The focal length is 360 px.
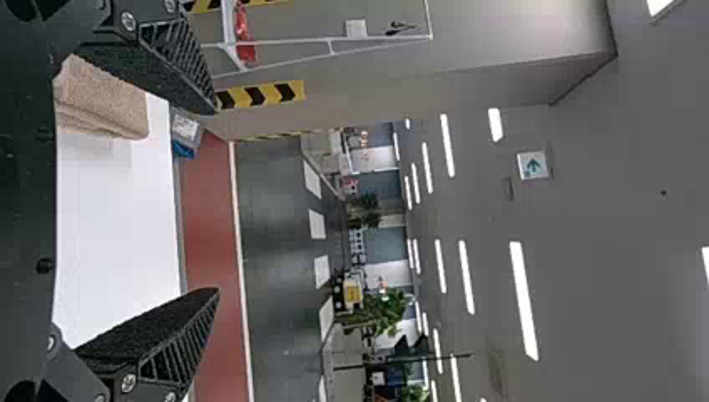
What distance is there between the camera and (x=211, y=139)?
2838 mm

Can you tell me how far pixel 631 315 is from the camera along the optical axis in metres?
2.316

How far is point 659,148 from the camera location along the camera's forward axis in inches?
76.03

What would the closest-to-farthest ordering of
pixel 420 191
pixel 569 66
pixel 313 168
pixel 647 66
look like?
1. pixel 647 66
2. pixel 569 66
3. pixel 313 168
4. pixel 420 191

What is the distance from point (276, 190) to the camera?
4.728m

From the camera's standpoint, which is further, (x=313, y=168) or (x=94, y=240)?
(x=313, y=168)

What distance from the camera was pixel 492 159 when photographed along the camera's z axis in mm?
4543

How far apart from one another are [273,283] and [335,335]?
167.62 inches

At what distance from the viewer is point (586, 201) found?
265.3 centimetres

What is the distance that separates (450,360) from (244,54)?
336.53 inches

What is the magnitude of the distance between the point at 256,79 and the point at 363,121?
94.2 centimetres

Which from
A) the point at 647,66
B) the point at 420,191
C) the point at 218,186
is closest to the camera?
the point at 647,66

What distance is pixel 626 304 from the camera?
235.0 cm

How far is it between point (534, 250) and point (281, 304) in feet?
9.388

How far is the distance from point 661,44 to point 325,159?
7406 mm

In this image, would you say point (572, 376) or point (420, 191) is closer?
point (572, 376)

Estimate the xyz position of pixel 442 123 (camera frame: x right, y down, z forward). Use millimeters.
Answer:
(1585, -1469, 6991)

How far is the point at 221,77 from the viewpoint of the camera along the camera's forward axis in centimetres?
222.6

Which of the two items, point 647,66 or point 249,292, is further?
point 249,292

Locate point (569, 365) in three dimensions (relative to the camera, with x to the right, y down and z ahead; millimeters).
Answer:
(1858, 1475, 3192)

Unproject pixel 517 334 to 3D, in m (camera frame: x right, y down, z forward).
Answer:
(1.909, 1.630, 4.374)

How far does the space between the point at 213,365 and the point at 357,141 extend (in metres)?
11.317

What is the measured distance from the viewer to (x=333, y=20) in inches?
89.24
